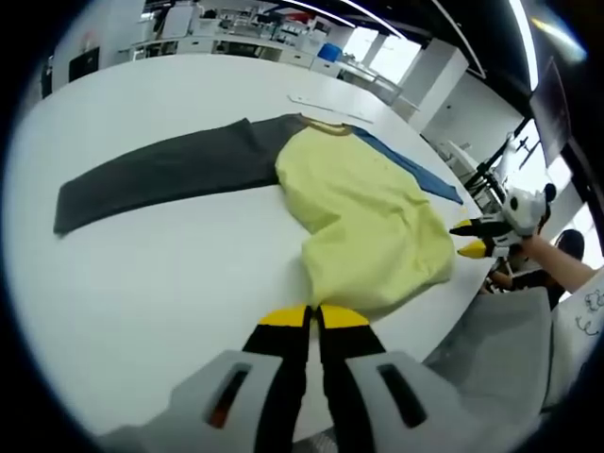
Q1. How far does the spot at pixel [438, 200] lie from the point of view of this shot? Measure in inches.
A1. roughly 16.9 inches

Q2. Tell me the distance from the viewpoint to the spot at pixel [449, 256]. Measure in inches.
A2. roughly 10.3 inches

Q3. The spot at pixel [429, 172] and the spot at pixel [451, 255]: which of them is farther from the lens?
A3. the spot at pixel [429, 172]

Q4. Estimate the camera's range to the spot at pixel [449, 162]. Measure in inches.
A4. roughly 82.8 inches

